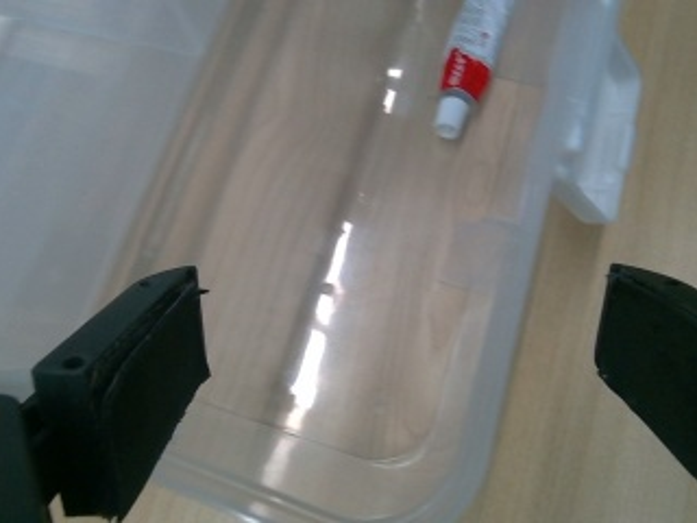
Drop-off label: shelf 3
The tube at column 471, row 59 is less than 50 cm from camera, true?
Yes.
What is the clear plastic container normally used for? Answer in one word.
Storage
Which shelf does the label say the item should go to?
The label says the item should go to shelf 3.
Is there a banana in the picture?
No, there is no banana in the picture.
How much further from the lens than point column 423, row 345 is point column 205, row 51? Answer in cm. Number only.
6.0
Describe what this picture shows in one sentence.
A clear plastic container with a small red and white tube in it sits on a light wood surface, with black gripper fingers on either side.
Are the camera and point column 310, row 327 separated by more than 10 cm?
Yes.
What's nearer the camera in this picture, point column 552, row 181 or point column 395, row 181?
point column 552, row 181
